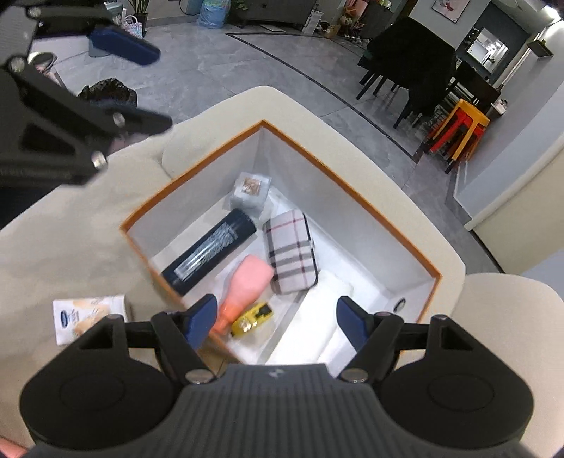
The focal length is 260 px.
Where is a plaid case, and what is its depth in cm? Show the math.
Position in the image: (291, 252)
Endpoints: (283, 213), (297, 292)
Size in the image = √((297 − 283)² + (292 − 213)²) = 80 px
Actual size ≈ 10.3 cm
Depth = focal length × actual size ÷ size in the image = 260 × 10.3 ÷ 80 = 33.5 cm
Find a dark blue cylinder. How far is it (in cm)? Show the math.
Position in the image: (212, 252)
Endpoints: (198, 239), (219, 263)
Size in the image = √((219 − 198)² + (263 − 239)²) = 32 px
Actual size ≈ 3.9 cm
Depth = focal length × actual size ÷ size in the image = 260 × 3.9 ÷ 32 = 31.7 cm
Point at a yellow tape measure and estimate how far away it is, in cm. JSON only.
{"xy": [252, 319], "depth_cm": 27.1}
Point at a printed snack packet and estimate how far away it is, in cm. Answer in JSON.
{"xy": [88, 315], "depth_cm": 23.6}
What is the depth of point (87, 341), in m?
0.060
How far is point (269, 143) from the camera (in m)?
0.320
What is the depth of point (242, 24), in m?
2.018
